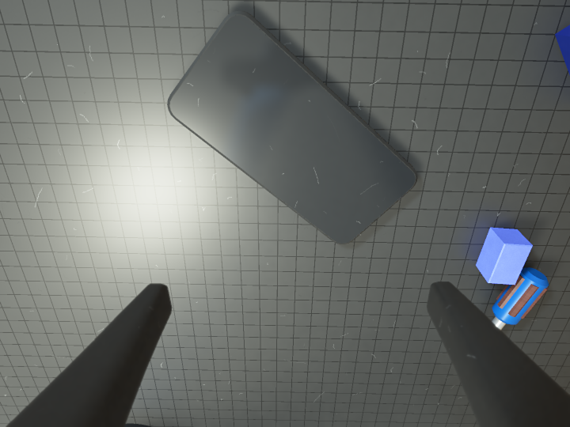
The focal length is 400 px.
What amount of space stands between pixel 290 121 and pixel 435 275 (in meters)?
0.164

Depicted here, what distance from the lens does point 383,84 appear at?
0.233 metres

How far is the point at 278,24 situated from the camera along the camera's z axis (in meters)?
0.218

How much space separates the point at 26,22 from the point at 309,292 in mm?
250

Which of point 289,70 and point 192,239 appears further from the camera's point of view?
point 192,239

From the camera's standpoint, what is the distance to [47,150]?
0.255 meters

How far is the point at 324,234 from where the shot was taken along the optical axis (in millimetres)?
274

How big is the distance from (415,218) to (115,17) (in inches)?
8.77

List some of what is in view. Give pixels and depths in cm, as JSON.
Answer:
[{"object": "block", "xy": [503, 255], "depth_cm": 26.4}, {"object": "screwdriver", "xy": [519, 297], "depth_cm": 28.6}, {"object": "phone", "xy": [289, 130], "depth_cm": 23.8}]

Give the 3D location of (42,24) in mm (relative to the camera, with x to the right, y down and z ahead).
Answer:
(-134, -105, 219)

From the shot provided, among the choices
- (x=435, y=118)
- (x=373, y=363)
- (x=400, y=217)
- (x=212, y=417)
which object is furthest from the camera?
(x=212, y=417)

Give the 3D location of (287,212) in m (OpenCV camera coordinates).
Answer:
(0.002, -0.001, 0.275)

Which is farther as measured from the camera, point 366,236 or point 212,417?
point 212,417

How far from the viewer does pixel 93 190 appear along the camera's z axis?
0.879ft

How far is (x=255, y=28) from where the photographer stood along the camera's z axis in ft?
0.693

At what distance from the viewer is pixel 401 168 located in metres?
0.249

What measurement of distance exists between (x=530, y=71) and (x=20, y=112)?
0.305 meters

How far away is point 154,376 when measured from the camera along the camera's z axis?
1.174ft
